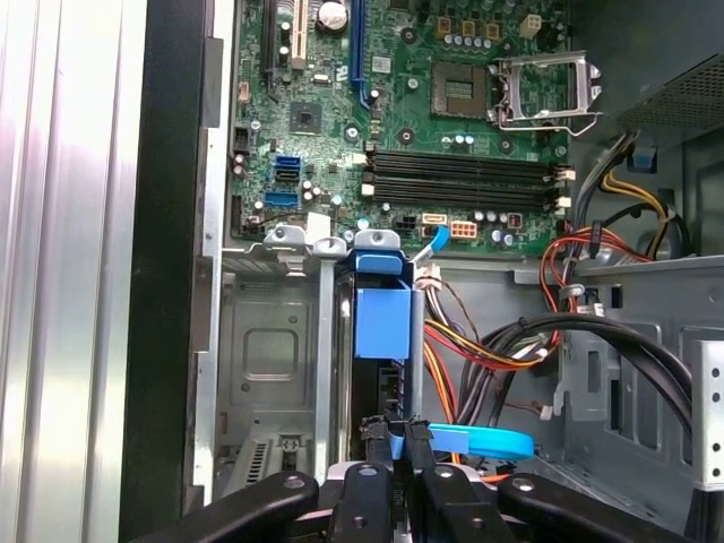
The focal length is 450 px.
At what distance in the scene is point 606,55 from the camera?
1.023 feet

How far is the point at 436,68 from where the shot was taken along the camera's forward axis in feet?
1.08

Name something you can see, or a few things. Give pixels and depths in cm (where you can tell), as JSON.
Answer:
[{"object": "blue plastic rail", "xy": [380, 321], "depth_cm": 17.1}, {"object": "blue data cable", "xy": [481, 438]}, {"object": "disk", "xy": [378, 385], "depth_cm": 17.4}]

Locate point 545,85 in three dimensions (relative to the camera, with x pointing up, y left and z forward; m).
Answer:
(0.148, -0.142, 0.342)

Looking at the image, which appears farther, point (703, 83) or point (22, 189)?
point (22, 189)

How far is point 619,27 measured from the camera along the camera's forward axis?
0.30 meters

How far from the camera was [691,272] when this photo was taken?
227 millimetres

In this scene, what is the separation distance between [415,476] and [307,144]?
249mm

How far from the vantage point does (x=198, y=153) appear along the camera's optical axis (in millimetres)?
149

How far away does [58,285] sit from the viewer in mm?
303

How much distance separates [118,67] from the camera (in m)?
0.32

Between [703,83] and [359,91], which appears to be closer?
[703,83]

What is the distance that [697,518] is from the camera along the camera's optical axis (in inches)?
7.91

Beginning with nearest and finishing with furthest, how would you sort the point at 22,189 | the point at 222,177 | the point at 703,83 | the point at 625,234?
the point at 222,177 < the point at 703,83 < the point at 22,189 < the point at 625,234

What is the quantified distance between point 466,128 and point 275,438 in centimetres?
26.1

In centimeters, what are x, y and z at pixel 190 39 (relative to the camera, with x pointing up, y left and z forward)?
(8.0, 5.8, 14.9)

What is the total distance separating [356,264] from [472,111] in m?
0.22

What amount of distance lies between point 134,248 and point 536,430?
1.040 ft
